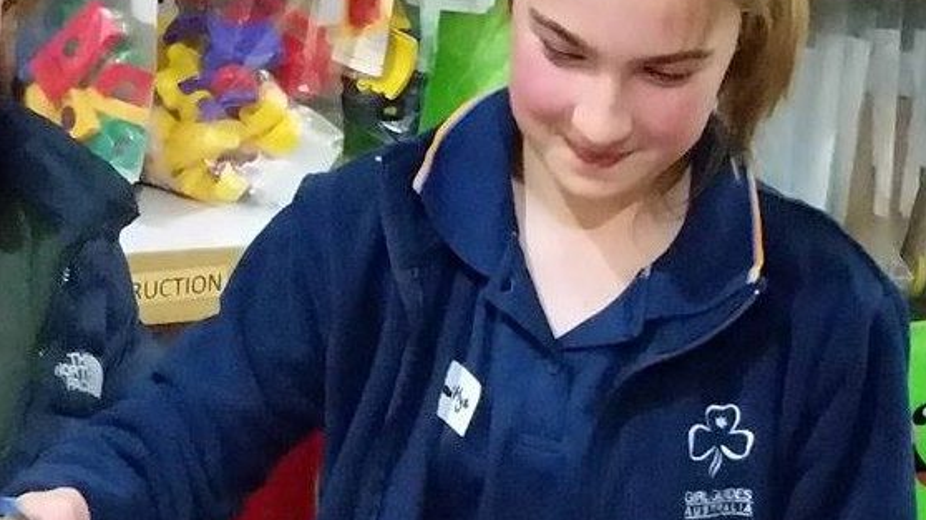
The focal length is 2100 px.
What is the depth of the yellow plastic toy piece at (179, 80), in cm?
175.7
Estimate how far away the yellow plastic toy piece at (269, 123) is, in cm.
179.4
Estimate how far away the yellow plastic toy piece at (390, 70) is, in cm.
186.1
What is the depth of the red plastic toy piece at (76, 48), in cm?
166.5
